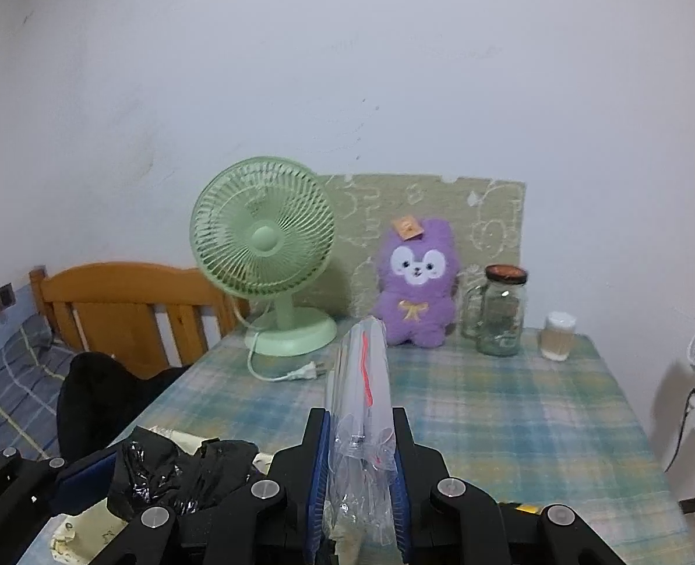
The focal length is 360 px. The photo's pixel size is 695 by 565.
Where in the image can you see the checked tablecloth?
(504,418)

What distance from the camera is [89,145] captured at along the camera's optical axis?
2.497 feet

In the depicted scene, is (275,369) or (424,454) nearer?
(424,454)

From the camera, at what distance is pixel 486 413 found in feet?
1.38

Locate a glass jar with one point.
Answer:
(501, 310)

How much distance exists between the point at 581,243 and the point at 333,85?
1.782 feet

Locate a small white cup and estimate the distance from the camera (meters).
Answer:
(557, 336), 0.516 meters

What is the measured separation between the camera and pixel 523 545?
5.4 cm

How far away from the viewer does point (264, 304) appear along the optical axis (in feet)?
2.52

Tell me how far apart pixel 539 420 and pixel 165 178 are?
2.837ft

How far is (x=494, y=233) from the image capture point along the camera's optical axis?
0.61 metres

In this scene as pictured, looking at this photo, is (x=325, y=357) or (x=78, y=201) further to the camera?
(x=78, y=201)

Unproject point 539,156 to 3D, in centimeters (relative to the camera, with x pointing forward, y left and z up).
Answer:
(54.9, -33.6, 23.6)

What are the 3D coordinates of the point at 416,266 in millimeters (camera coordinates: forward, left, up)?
(588, -114, 28)

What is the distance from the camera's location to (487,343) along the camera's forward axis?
0.56 m

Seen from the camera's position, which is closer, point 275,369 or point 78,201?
point 275,369

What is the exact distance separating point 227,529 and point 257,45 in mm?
775

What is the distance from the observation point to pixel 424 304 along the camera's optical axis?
0.58m

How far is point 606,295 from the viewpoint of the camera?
0.58 m

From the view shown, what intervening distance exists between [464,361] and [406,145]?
38.5 centimetres
